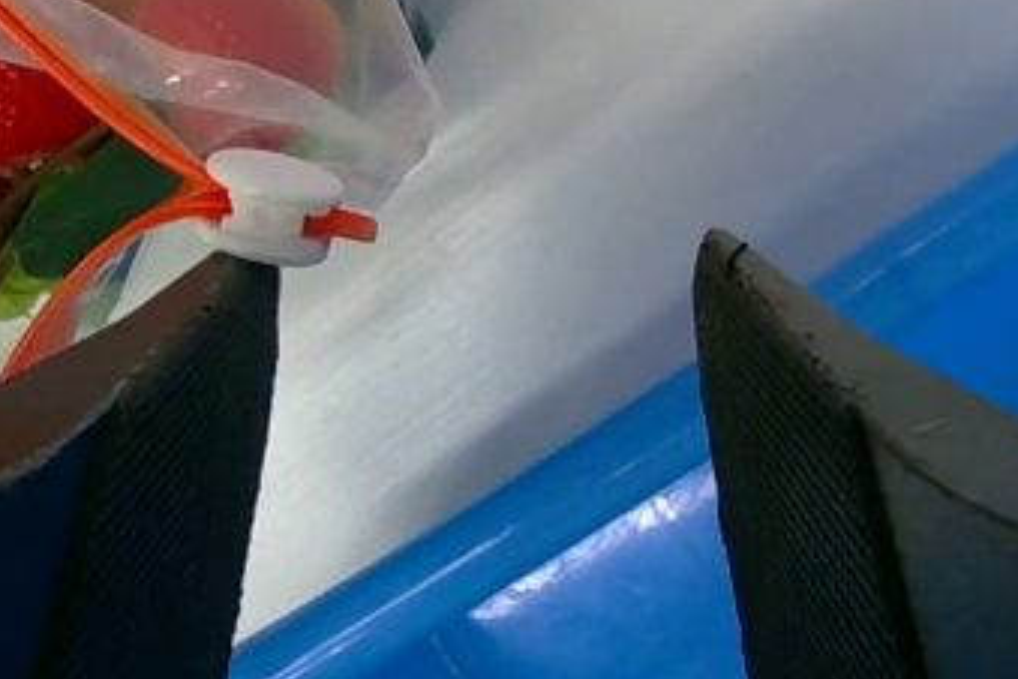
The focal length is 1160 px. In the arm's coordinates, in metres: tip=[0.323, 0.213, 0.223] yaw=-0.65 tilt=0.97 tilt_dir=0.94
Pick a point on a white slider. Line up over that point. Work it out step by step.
White slider: at (277, 205)
Where the gripper would land: (520, 281)
Offset right in the picture ≈ -0.026 m
Offset up in the picture ≈ 0.013 m
Picture right, in the arm's axes = (cos(yaw), sin(yaw)) = (cos(-0.65), sin(-0.65)) = (0.796, -0.605)
Picture up, in the arm's axes = (-sin(yaw), cos(yaw)) = (0.605, 0.796)
Move = offset right × picture right + offset up × picture up = -0.026 × (0.796, -0.605) + 0.013 × (0.605, 0.796) = (-0.013, 0.026) m
New position = tip + move = (0.323, 0.213) + (-0.013, 0.026) = (0.310, 0.239) m
Distance to move = √((-0.013)² + 0.026²) = 0.029 m
Lined up already (within 0.02 m)? 0.029 ≥ 0.02, so no
